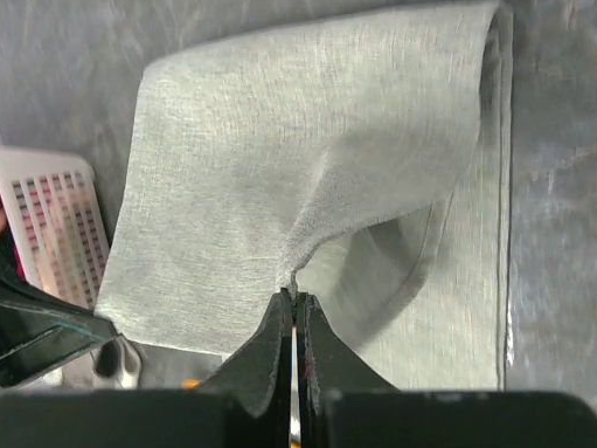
**the camera and the point at (584, 245) less than 40 cm apart?**
Yes

**If I drew a straight line from the point at (584, 245) to the point at (587, 232), how long would it be? Use cm.**
Around 0.6 cm.

**Find out if the point at (213, 290) is farther than 60 cm from the camera**
No

**Depth of the point at (181, 193) from the viewer? Use cm.**
The depth is 32.3 cm.

**Which of these is closer to the viewer: the point at (167, 256) or the point at (587, 232)?**
the point at (587, 232)

**Where along the depth axis is the point at (195, 273), counting from the camera? Use cm.**
I'd say 30.6 cm.

**What is the distance between the camera and the point at (520, 263)? Use cm.**
I'd say 23.3 cm.

